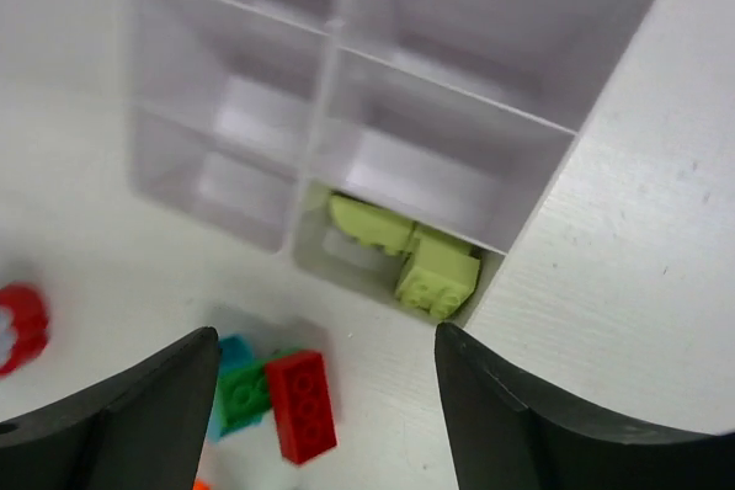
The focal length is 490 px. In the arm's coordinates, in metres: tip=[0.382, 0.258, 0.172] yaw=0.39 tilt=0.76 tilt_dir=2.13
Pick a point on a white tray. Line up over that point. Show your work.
White tray: pixel (432, 97)
Going straight down, the gripper lands at: (378, 271)
Error right in the image ≈ 0.032 m
Error up in the image ≈ 0.084 m
Image right, in the arm's axes = (cos(yaw), sin(yaw)) = (cos(0.39), sin(0.39)) = (0.925, 0.380)
Image up, in the arm's axes = (-sin(yaw), cos(yaw)) = (-0.380, 0.925)
Move = error right × image right + error up × image up = 0.032 × (0.925, 0.380) + 0.084 × (-0.380, 0.925) = (-0.002, 0.090) m
Goal = tip + move = (0.382, 0.258) + (-0.002, 0.090) = (0.380, 0.348) m
Distance to move = √((-0.002)² + 0.090²) = 0.090 m
Lined up before the move (within 0.02 m)? 0.090 ≥ 0.02, so no
